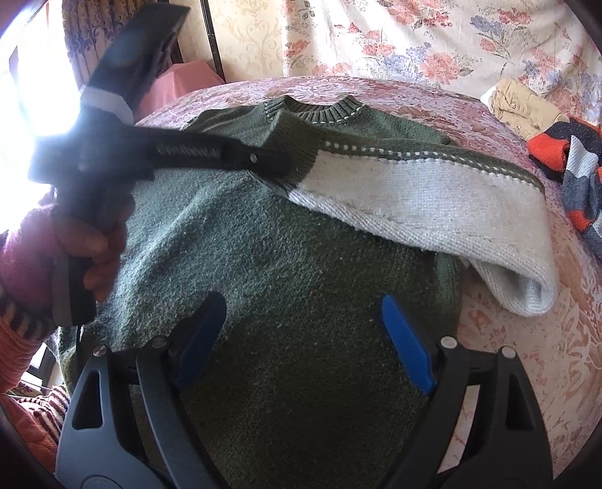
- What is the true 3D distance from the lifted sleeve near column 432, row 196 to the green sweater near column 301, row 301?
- 105 millimetres
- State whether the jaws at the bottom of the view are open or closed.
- Open
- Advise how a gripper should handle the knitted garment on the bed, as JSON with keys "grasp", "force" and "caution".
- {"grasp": "pinch a fold or edge of the fabric between the jaws", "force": "gentle but firm enough to keep the fabric from slipping", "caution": "move slowly and avoid snagging or stretching the knit"}
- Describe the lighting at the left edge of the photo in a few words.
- Very bright, overexposed daylight
